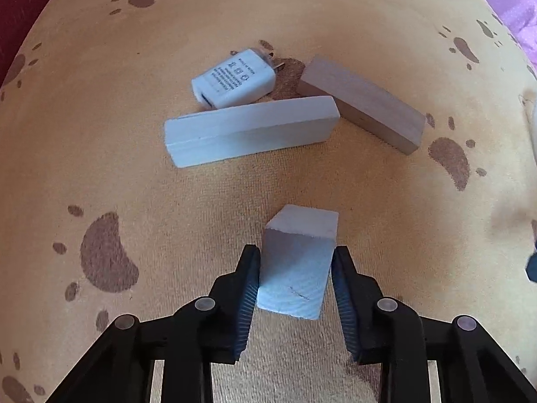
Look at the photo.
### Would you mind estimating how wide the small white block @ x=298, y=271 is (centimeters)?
2.8 cm

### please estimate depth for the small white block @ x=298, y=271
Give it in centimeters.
10.7 cm

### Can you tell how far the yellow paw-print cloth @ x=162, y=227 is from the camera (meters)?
0.131 m

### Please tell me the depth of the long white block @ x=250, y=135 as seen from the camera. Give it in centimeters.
13.4 cm

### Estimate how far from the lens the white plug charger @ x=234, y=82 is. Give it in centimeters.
14.5 cm

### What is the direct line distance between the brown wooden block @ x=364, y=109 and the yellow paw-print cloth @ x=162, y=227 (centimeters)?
13.9 cm

